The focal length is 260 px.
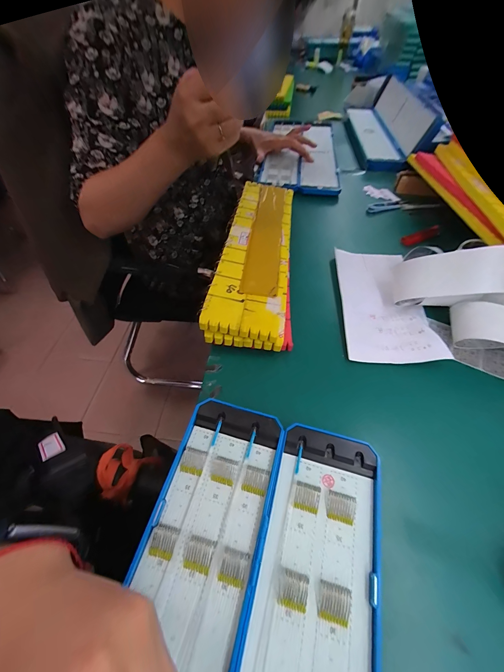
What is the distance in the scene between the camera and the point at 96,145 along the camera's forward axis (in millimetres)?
435

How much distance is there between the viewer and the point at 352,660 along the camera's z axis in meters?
0.17

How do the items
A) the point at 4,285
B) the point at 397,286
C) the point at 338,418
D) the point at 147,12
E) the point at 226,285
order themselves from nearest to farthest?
1. the point at 338,418
2. the point at 226,285
3. the point at 397,286
4. the point at 147,12
5. the point at 4,285

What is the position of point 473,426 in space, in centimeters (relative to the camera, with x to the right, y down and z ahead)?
(23.1, 9.4, 27.3)

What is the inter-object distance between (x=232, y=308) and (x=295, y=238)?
28.4cm

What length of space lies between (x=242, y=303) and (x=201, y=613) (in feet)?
0.88

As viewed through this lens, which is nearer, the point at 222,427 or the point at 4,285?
the point at 222,427

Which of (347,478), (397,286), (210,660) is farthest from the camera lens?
(397,286)

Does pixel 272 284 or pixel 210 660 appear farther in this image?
pixel 272 284

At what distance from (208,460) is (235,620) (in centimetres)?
10.5

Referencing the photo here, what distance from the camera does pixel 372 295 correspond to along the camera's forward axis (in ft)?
1.24

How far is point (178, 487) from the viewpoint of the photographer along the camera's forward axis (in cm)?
22.6

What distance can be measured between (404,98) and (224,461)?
983 mm

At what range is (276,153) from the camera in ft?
2.14

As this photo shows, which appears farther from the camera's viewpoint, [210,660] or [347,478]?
[347,478]

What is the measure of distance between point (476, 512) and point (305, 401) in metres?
0.18

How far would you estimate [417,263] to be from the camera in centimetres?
33.9

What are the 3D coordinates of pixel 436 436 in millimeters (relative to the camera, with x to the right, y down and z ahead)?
(193, 106, 275)

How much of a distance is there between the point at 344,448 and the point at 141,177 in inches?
18.89

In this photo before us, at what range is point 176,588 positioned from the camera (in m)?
0.19

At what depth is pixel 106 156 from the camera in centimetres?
43.8

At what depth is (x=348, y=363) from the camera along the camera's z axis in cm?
31.0

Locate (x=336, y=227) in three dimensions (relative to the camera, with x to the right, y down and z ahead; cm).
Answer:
(17.1, -21.9, 53.0)
